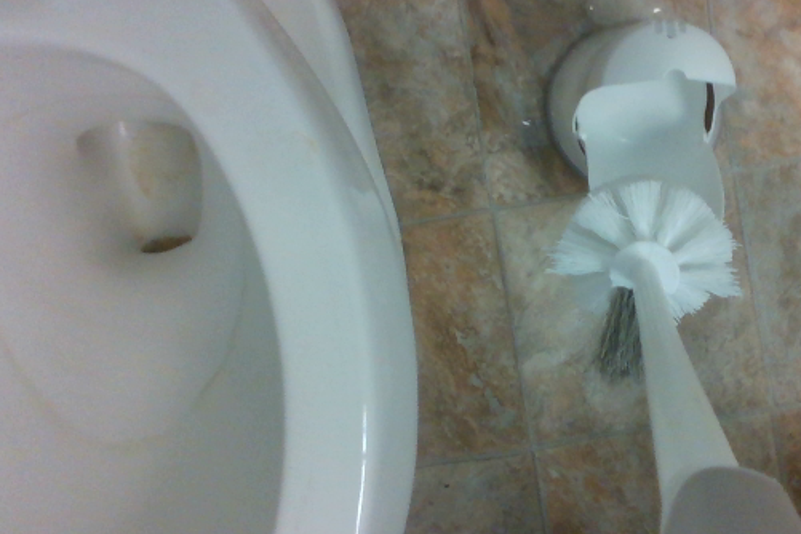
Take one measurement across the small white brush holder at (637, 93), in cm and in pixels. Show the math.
True size ≈ 13.2 cm
Edge pixels: (549, 105), (720, 121)
Apparent size = √((720 − 549)² + (121 − 105)²) = 172 px
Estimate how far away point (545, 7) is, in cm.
77.4
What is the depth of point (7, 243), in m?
0.582
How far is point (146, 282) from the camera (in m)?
0.628
